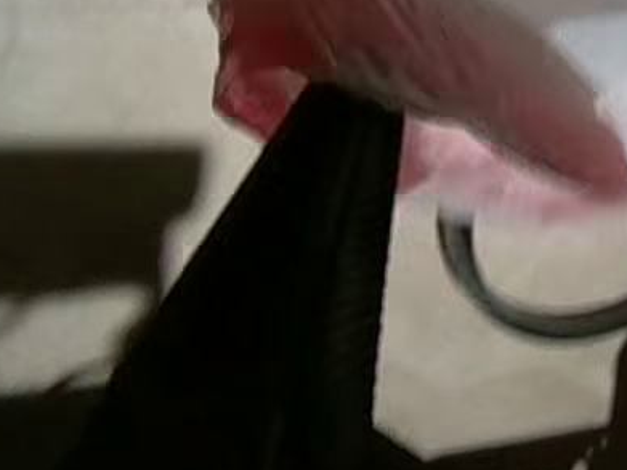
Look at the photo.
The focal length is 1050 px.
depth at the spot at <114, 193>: 22.8 in.
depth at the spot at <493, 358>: 28.8 in.
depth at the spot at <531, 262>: 27.2 in.
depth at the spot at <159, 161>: 22.6 in.
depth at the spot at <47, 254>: 23.1 in.
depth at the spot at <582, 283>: 28.2 in.
